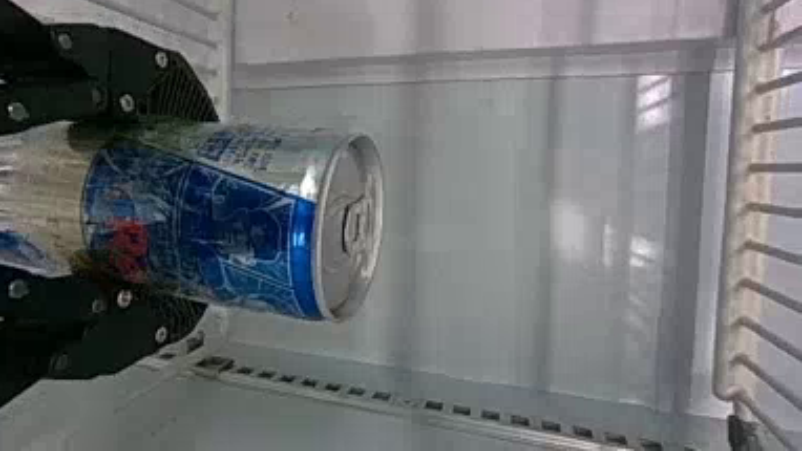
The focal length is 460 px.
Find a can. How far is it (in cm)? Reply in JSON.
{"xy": [227, 212], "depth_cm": 11.8}
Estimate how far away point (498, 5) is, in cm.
23.6
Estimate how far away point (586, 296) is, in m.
0.243
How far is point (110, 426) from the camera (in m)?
0.213
